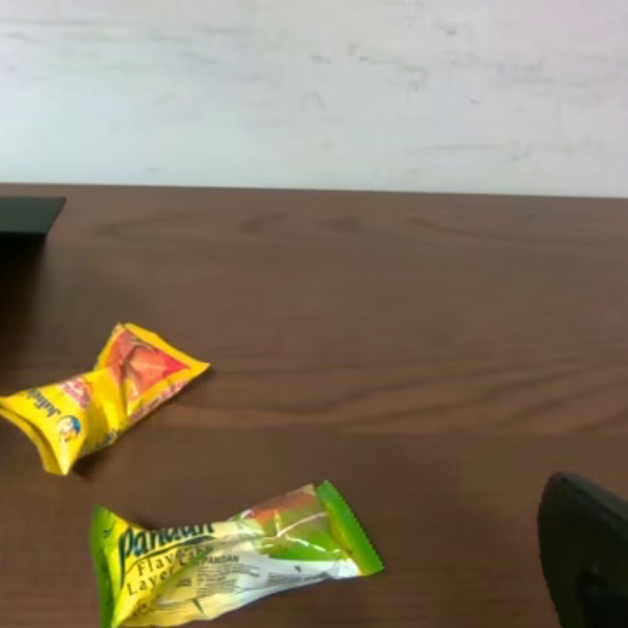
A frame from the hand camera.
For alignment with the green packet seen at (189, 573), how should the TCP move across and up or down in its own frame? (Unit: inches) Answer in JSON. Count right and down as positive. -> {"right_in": -1, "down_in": 5}
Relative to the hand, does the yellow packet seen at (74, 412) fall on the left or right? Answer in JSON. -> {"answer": "left"}
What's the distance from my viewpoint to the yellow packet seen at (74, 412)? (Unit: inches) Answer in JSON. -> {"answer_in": 11}
